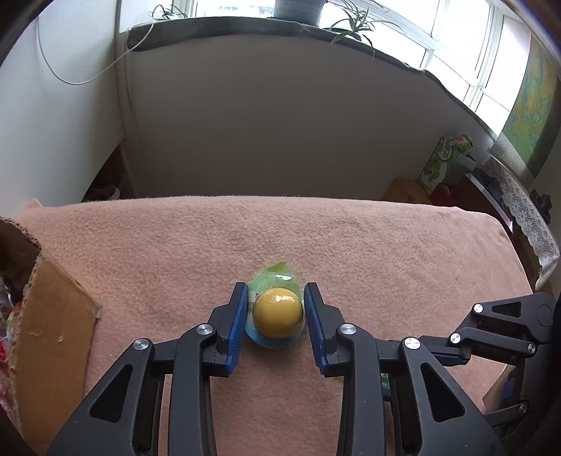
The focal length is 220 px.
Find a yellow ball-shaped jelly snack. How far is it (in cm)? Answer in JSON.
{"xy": [277, 309], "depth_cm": 10.2}
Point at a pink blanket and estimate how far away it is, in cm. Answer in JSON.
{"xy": [402, 269], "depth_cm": 15.9}
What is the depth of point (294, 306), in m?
0.10
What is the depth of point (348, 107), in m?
0.52
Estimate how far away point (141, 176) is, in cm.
58.1
